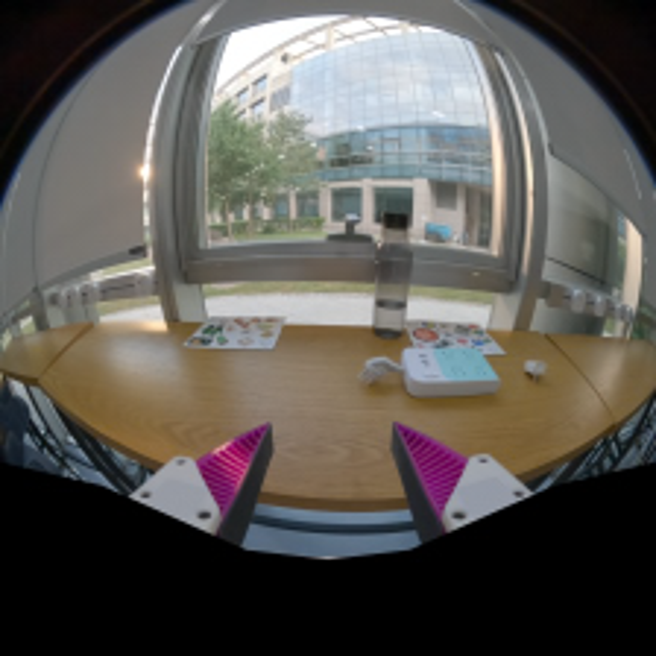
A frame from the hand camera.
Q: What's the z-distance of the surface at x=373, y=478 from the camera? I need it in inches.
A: 9.3
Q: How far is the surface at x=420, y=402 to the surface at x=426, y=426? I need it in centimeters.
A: 4.8
